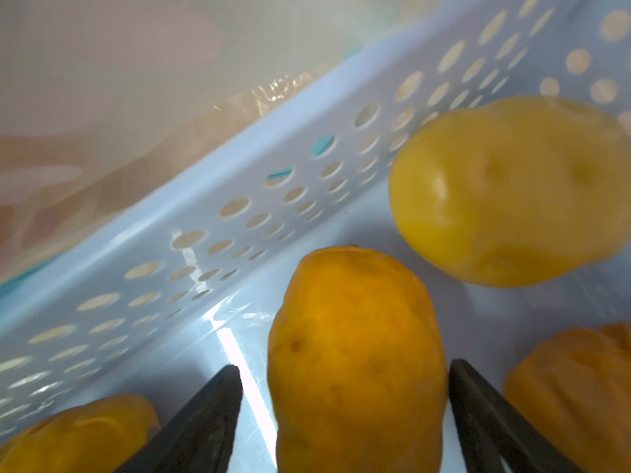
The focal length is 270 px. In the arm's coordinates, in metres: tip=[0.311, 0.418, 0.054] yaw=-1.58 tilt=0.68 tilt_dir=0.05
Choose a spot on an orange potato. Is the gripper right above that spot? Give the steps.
Orange potato: at (357, 348)
Where the gripper would land: (347, 378)
Gap right in the image ≈ 0.004 m
Gap up in the image ≈ 0.014 m
Image right, in the arm's axes = (cos(yaw), sin(yaw)) = (cos(-1.58), sin(-1.58)) = (-0.009, -1.000)
Image up, in the arm's axes = (-sin(yaw), cos(yaw)) = (1.000, -0.009)
Move = gap right × image right + gap up × image up = 0.004 × (-0.009, -1.000) + 0.014 × (1.000, -0.009) = (0.014, -0.004) m
New position = tip + move = (0.311, 0.418) + (0.014, -0.004) = (0.325, 0.414) m
Length of the move = √(0.014² + (-0.004)²) = 0.015 m
Lined up (within 0.02 m)? 0.015 < 0.02, so yes
